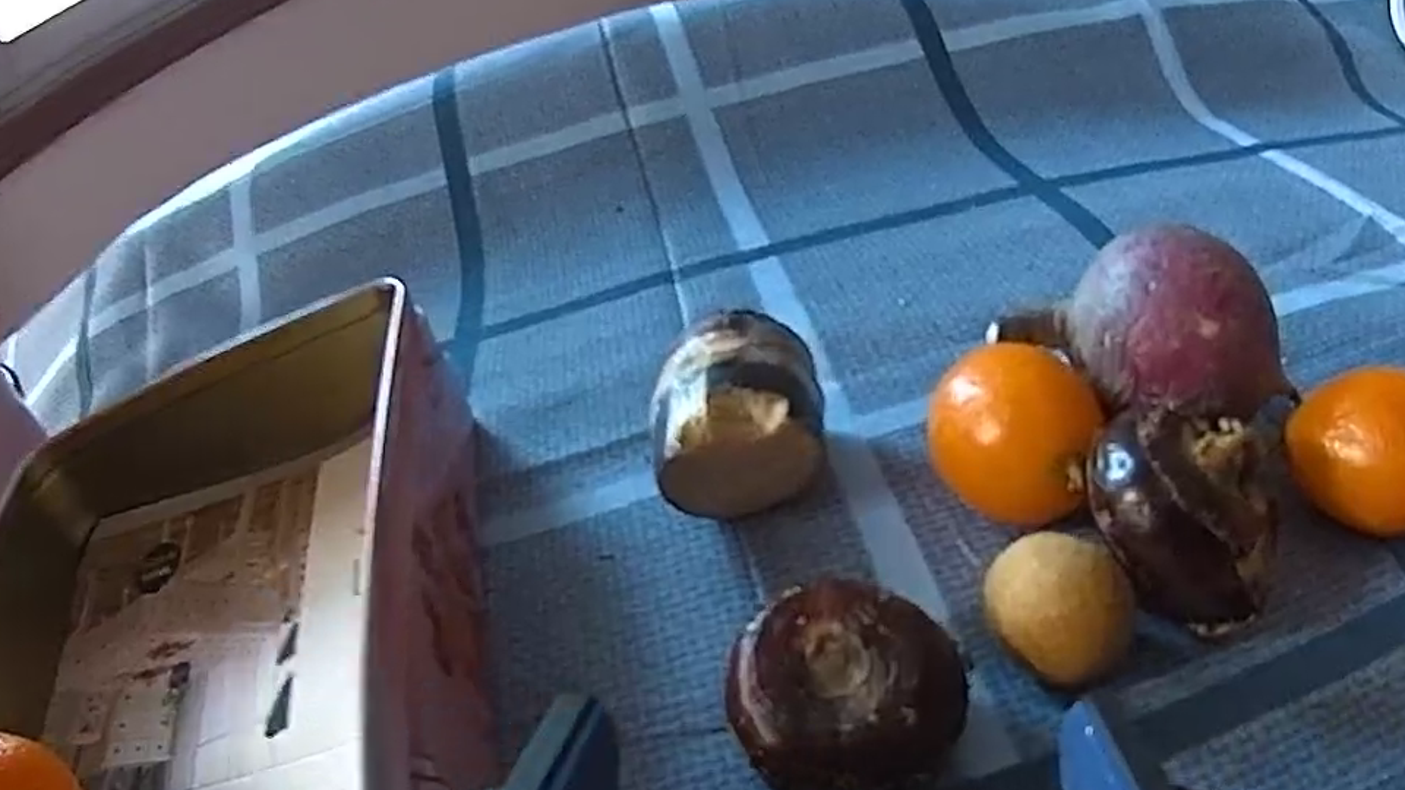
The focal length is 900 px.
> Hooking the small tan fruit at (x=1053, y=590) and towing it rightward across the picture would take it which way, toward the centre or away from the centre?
Away from the centre.
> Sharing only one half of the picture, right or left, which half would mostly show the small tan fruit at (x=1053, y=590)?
Right.
